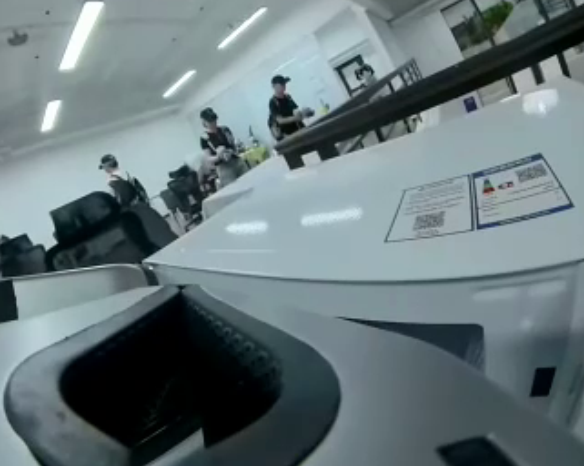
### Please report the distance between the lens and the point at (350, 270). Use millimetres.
~159mm.

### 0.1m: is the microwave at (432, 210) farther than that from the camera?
Yes.

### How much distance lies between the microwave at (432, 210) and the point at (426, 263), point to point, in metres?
~0.050m.

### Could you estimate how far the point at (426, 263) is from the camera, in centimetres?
~13.7cm.

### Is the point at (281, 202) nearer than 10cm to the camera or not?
No.

